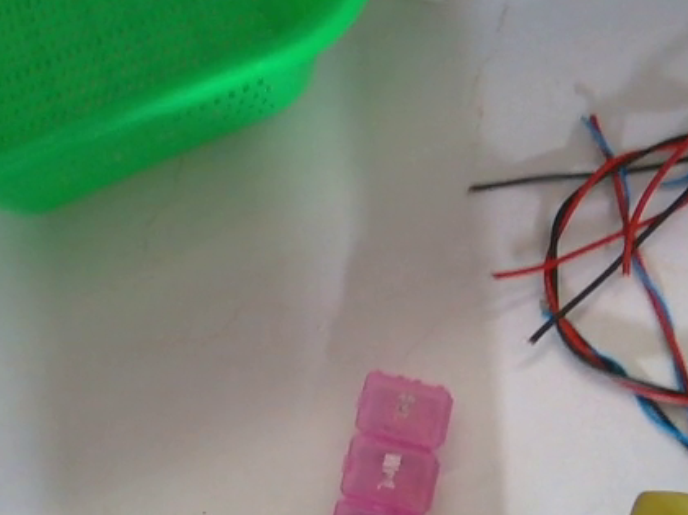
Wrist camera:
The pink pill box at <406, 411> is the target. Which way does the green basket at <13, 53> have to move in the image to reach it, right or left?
right
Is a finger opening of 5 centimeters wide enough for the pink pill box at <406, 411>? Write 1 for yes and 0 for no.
1
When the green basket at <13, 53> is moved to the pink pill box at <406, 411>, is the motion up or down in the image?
down
